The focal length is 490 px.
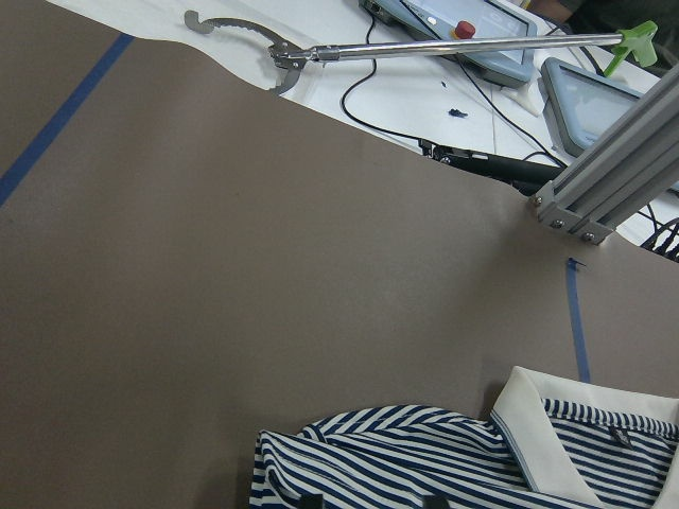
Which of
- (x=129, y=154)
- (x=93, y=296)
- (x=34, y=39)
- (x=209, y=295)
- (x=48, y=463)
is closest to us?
(x=48, y=463)

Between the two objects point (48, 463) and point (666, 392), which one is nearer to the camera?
point (48, 463)

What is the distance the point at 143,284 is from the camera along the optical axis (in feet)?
0.909

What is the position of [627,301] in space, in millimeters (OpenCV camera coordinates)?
(246, 38, 422)

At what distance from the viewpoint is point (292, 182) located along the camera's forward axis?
35.9 cm

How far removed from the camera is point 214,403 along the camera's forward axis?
25.6 centimetres

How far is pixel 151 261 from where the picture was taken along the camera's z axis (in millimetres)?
286

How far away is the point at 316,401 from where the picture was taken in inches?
10.88

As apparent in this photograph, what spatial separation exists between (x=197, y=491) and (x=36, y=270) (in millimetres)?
142

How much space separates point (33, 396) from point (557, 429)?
0.303 meters

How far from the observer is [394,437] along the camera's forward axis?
28.0 cm

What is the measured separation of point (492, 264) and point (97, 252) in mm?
279

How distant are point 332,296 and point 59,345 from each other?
0.154m

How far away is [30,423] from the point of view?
222mm

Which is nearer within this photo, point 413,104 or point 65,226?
point 65,226

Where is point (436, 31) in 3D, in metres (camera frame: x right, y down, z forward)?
(0.142, -0.333, 0.727)

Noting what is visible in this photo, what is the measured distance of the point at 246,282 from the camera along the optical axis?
0.301 meters
